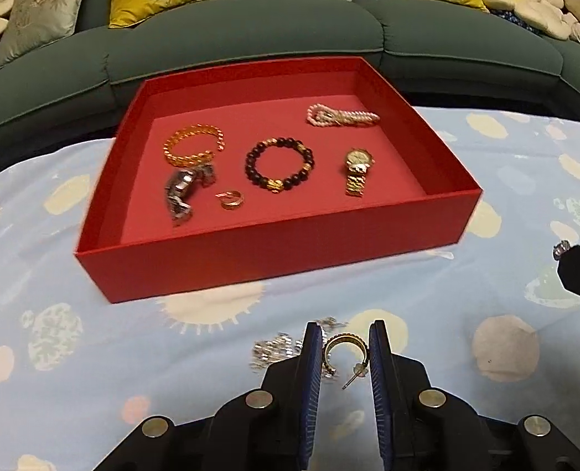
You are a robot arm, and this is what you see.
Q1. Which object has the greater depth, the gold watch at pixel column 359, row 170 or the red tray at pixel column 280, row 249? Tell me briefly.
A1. The gold watch is the more distant one.

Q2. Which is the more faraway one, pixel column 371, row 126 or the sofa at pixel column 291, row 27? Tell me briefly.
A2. The sofa at pixel column 291, row 27, it's more distant.

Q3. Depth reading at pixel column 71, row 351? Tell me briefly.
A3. Close to 175 mm.

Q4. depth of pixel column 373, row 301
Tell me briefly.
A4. Somewhere near 193 mm.

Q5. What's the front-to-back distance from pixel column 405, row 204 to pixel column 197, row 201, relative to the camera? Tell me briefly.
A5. The gap is 79 mm.

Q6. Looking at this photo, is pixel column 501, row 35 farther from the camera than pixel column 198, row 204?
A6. Yes

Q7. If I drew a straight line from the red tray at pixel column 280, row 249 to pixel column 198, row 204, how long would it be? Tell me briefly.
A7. The distance is about 98 mm.

